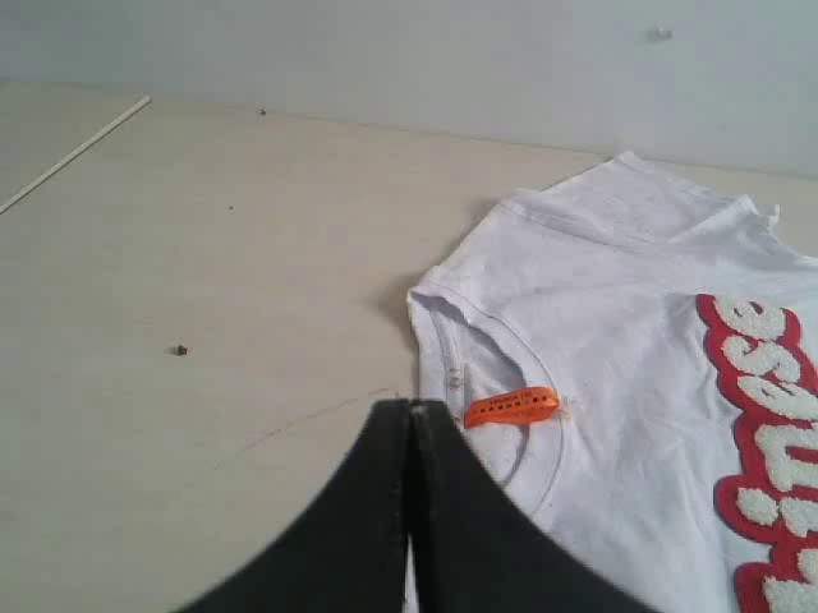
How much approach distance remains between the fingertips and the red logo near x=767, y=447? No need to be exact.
0.19 meters
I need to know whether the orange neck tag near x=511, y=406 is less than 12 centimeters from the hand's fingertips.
nope
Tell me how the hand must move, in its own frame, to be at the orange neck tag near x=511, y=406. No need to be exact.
right by 0.05 meters, down by 0.11 meters, forward by 0.19 meters
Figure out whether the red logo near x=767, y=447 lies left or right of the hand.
right
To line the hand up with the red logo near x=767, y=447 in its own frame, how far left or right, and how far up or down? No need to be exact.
right by 0.19 meters, down by 0.13 meters
